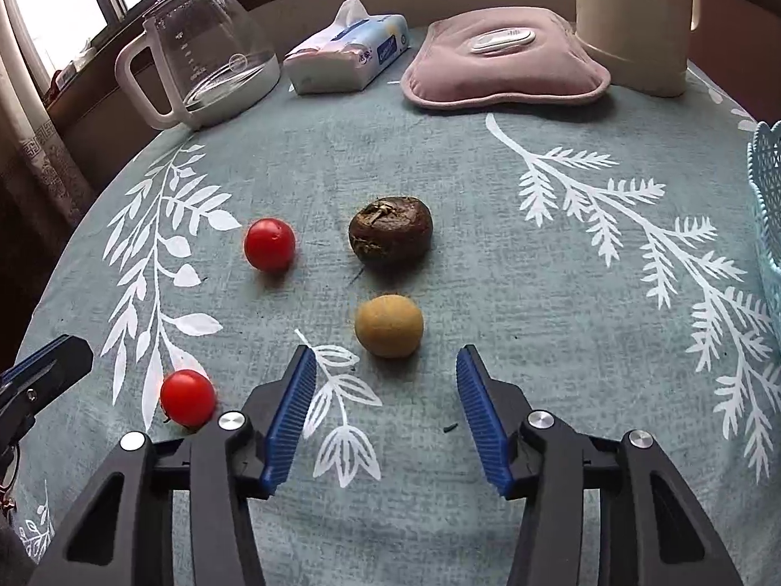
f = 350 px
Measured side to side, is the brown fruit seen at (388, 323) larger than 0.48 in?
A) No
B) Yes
B) Yes
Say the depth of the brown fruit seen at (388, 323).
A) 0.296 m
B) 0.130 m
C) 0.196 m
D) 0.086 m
B) 0.130 m
